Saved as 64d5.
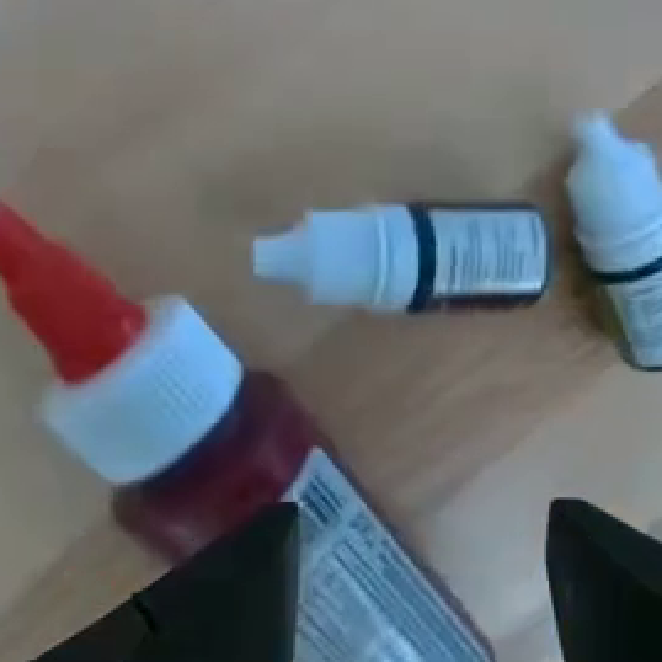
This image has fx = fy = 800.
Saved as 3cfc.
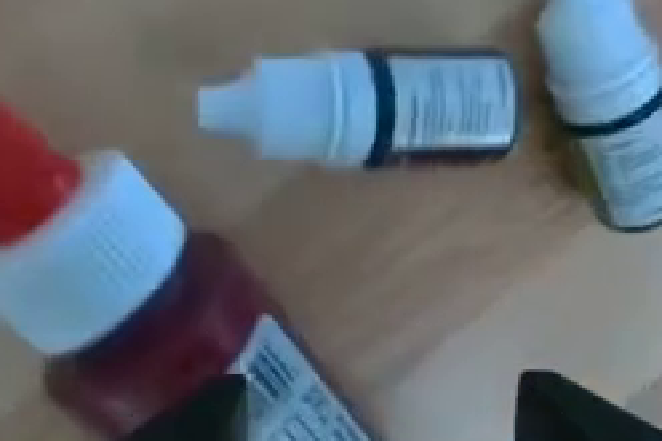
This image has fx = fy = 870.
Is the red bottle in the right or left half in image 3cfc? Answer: left
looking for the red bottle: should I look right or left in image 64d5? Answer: left
